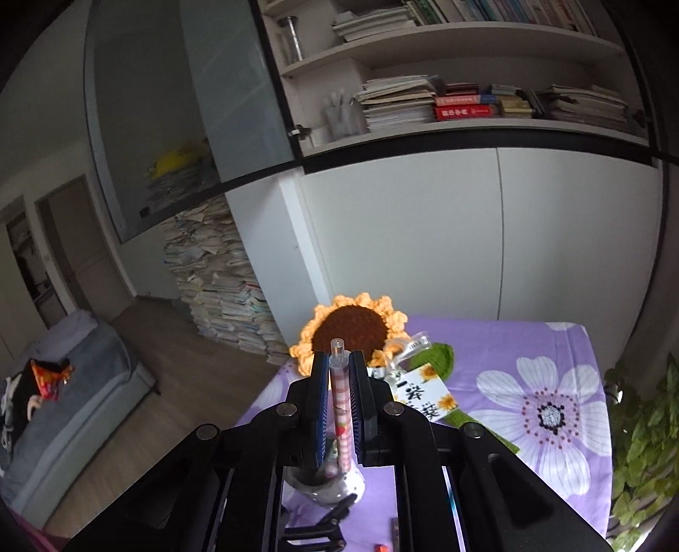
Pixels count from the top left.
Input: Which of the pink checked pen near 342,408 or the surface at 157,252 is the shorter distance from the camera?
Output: the pink checked pen near 342,408
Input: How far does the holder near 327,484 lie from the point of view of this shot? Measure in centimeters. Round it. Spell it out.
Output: nineteen centimetres
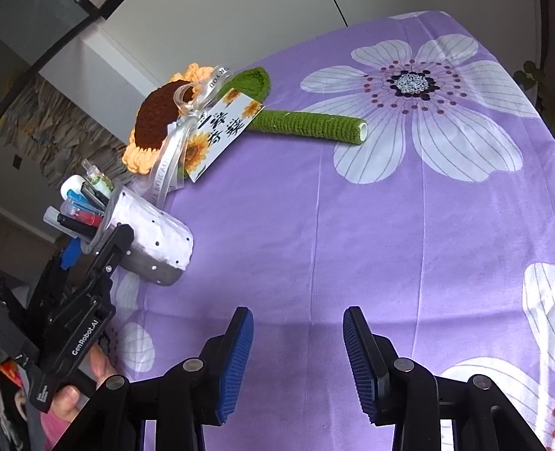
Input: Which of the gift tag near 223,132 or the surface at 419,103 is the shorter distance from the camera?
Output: the surface at 419,103
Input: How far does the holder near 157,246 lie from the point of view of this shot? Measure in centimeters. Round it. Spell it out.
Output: twenty-three centimetres
